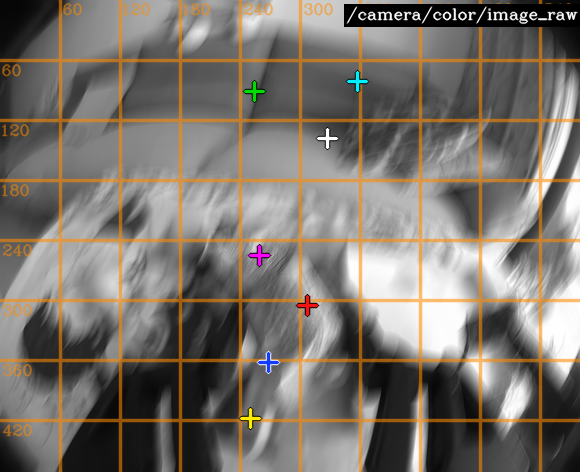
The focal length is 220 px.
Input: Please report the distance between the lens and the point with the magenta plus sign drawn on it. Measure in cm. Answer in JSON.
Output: {"estimate_cm": 11.8}
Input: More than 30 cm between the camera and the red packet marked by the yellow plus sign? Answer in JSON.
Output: {"estimate": false}
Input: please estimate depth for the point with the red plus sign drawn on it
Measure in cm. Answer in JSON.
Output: {"estimate_cm": 9.3}
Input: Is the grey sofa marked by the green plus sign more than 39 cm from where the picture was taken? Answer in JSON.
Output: {"estimate": true}
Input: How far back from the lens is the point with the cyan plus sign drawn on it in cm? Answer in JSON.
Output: {"estimate_cm": 73.1}
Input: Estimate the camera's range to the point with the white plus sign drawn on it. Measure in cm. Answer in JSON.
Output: {"estimate_cm": 66.6}
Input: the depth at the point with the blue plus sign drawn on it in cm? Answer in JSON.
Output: {"estimate_cm": 8.3}
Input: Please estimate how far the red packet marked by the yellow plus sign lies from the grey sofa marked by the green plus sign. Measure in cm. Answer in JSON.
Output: {"estimate_cm": 104.3}
